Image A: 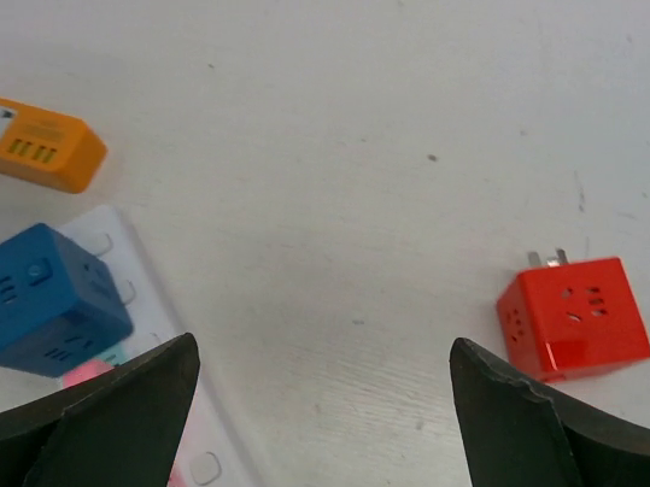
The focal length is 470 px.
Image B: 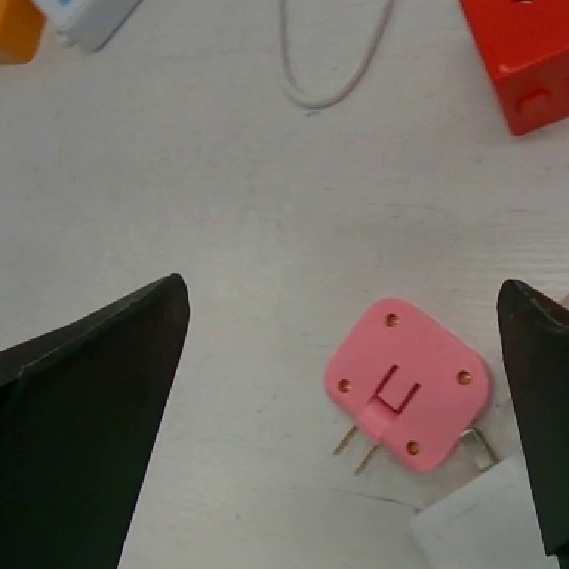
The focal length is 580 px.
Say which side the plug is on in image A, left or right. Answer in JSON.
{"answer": "left"}
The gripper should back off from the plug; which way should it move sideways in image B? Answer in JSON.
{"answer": "left"}
